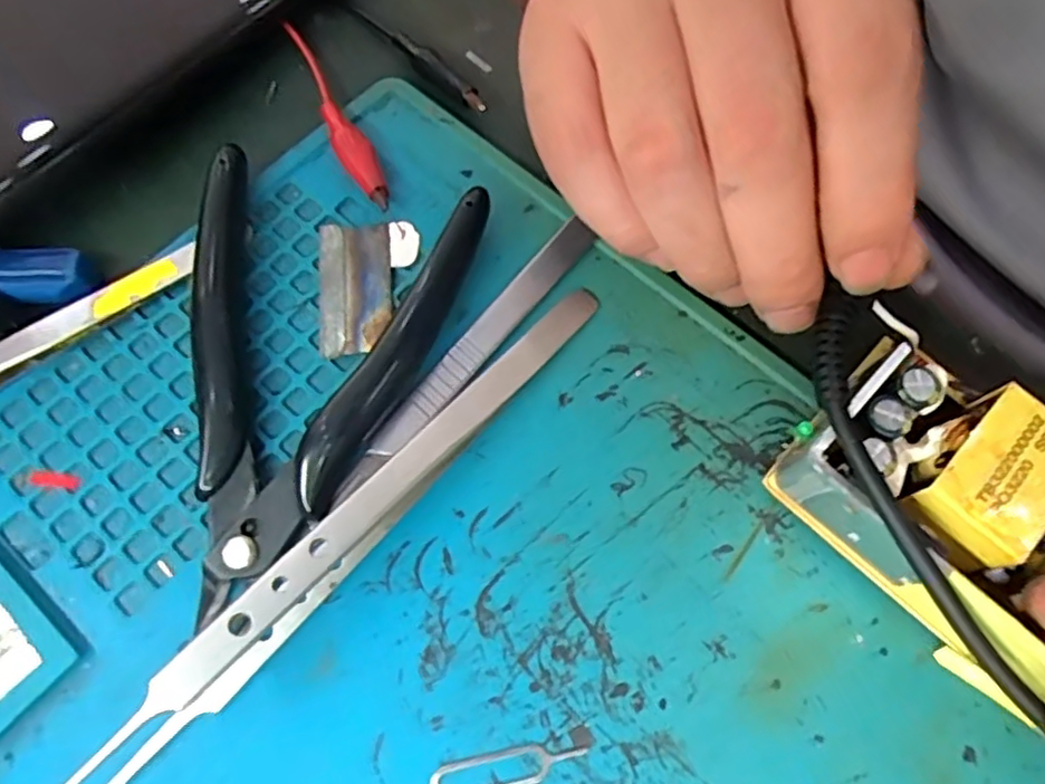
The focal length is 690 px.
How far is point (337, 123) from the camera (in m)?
0.194
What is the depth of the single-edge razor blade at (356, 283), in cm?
18.1
